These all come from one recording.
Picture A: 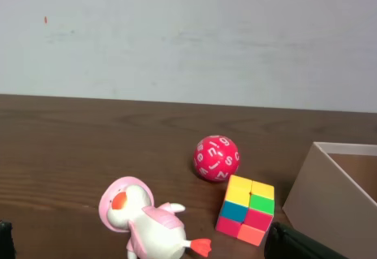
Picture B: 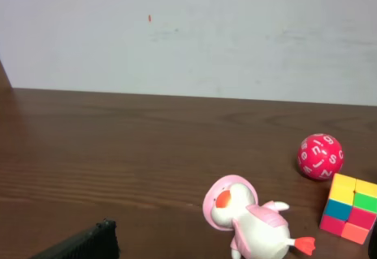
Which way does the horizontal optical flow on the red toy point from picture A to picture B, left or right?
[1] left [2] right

2

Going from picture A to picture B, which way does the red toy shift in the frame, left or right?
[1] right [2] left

1

